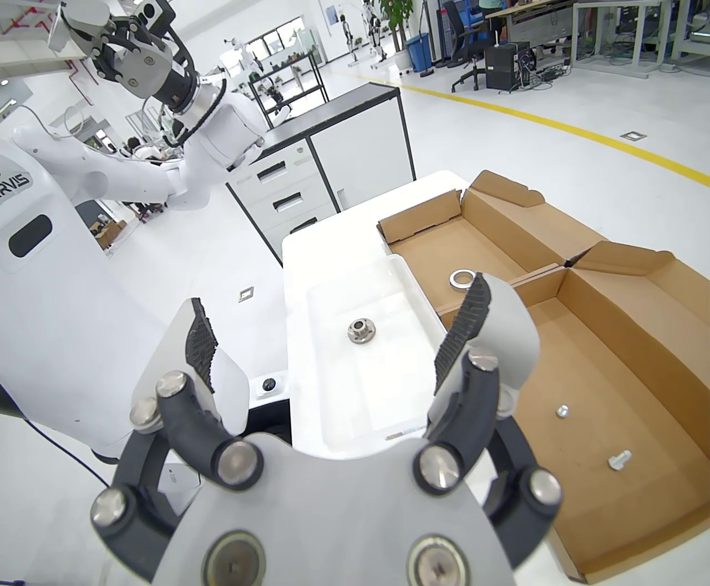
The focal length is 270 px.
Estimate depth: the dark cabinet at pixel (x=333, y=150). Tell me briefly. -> The camera is separated from the dark cabinet at pixel (x=333, y=150) by 103.0 centimeters.
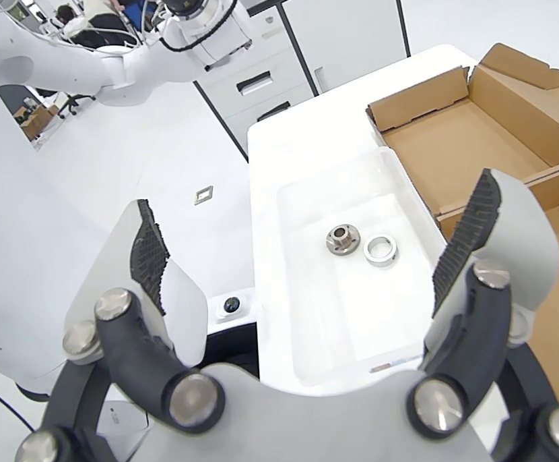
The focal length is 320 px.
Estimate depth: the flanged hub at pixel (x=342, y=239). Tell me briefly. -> The camera is separated from the flanged hub at pixel (x=342, y=239) by 50.7 centimeters.
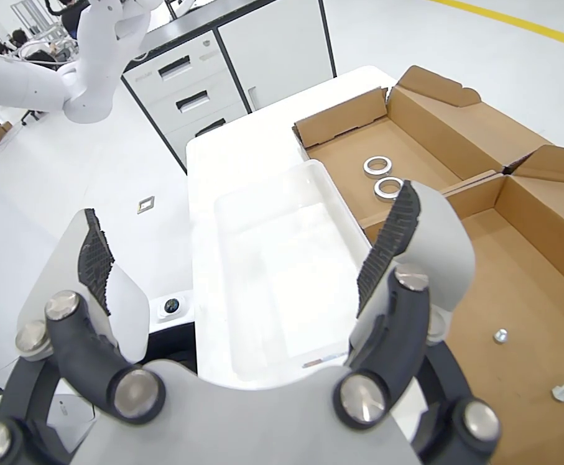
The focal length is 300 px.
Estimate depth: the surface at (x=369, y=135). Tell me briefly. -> The camera is separated from the surface at (x=369, y=135) by 64.4 centimeters.
